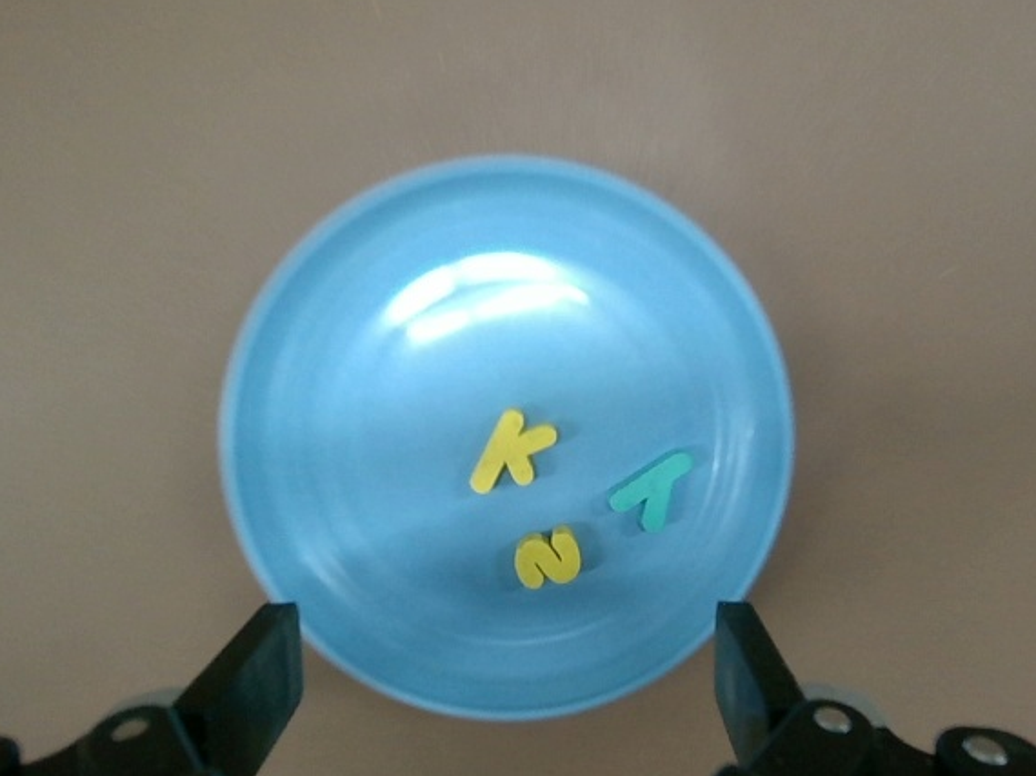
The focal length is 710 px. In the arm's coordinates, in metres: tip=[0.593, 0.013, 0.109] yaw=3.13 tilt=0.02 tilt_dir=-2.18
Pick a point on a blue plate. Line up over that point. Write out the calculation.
Blue plate: pixel (506, 271)
Going straight down, the gripper lands at: (524, 499)
Gap right in the picture ≈ -0.005 m
Gap up in the picture ≈ 0.085 m
Picture right, in the arm's axes = (cos(yaw), sin(yaw)) = (cos(3.13), sin(3.13)) = (-1.000, 0.012)
Picture up, in the arm's axes = (-sin(yaw), cos(yaw)) = (-0.012, -1.000)
Move = gap right · picture right + gap up · picture up = -0.005 · (-1.000, 0.012) + 0.085 · (-0.012, -1.000) = (0.004, -0.085) m
Target = tip + move = (0.593, 0.013) + (0.004, -0.085) = (0.597, -0.072) m
Distance to move = √(0.004² + (-0.085)²) = 0.085 m
Already lined up (within 0.02 m)? 0.085 ≥ 0.02, so no
